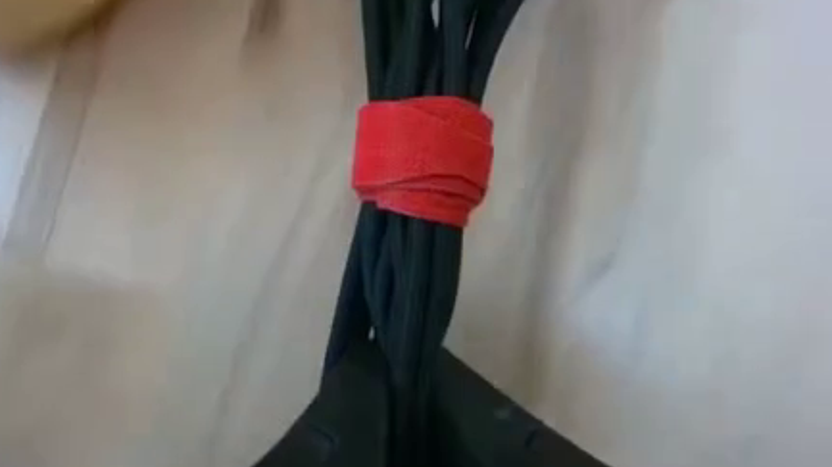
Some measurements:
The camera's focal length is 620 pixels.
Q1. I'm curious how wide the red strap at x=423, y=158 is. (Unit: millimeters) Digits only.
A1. 20

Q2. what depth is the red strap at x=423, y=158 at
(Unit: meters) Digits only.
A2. 0.089

